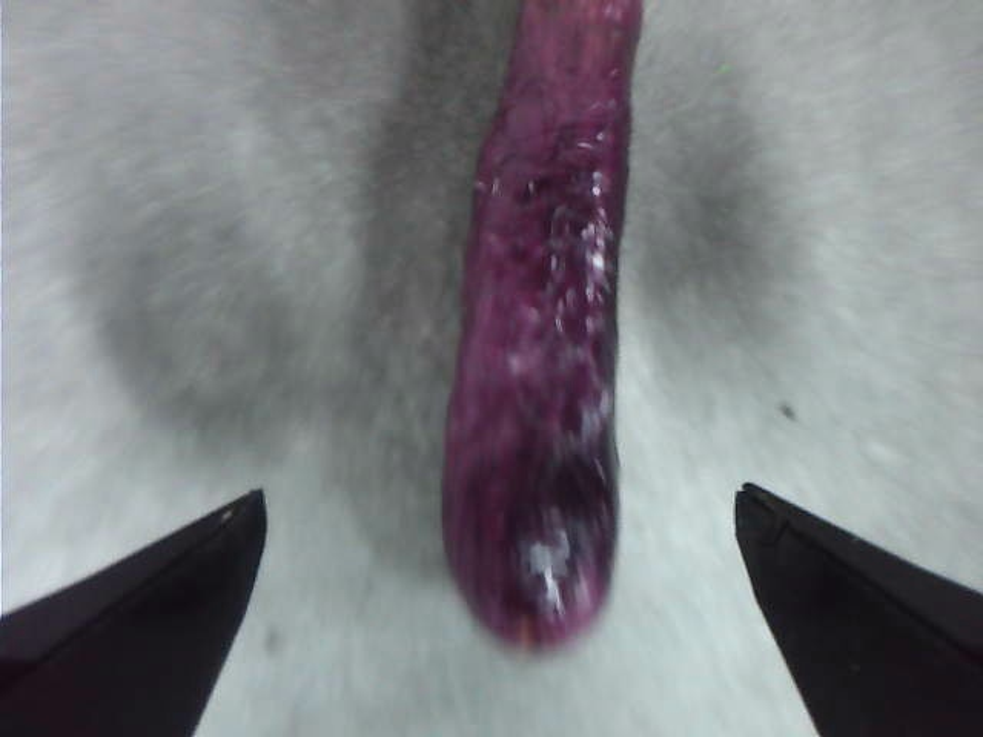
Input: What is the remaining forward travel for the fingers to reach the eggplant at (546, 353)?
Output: Close to 32 millimetres.
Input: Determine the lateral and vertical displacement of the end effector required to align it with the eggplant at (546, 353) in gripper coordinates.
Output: Shift 10 millimetres to the right and 21 millimetres up.
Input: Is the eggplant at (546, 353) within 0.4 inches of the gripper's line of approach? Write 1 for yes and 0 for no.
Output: 0
